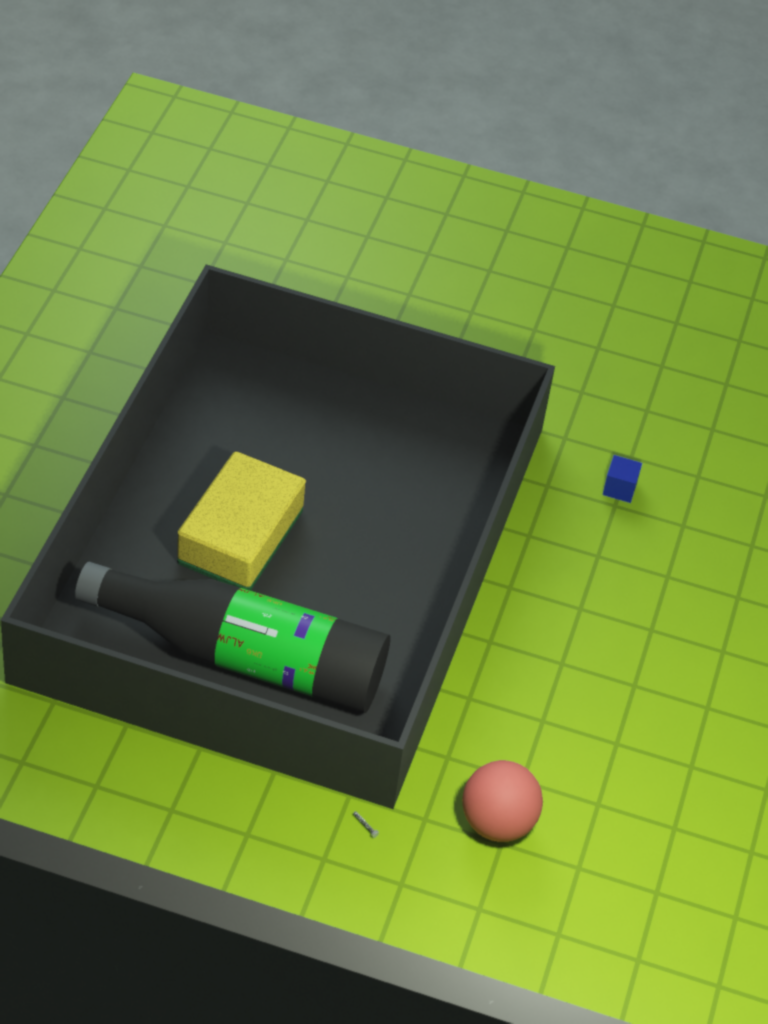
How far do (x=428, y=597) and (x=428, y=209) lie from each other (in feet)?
1.482

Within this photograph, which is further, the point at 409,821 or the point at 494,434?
the point at 494,434

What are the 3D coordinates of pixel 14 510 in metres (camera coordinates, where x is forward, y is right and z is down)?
(1.735, -0.288, -0.001)

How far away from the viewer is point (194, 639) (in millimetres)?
1612

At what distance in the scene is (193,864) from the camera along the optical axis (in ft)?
5.052

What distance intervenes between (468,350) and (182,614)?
0.348 metres

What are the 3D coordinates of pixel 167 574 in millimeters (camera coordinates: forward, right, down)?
(1702, -166, 48)

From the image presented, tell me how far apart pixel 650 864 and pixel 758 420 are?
459mm

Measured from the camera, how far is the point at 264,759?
62.59 inches

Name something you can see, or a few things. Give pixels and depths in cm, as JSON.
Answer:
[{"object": "sponge", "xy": [240, 521], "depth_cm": 169.3}, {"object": "bottle", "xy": [249, 633], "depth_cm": 160.3}]

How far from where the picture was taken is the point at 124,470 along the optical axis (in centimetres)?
175.4

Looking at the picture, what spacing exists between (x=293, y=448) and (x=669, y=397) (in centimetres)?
32.7

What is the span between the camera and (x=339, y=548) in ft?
5.688

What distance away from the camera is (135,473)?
5.796ft

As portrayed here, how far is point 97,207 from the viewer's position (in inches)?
77.64

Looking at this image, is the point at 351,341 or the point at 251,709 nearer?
the point at 251,709

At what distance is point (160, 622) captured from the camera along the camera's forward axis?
162.4cm
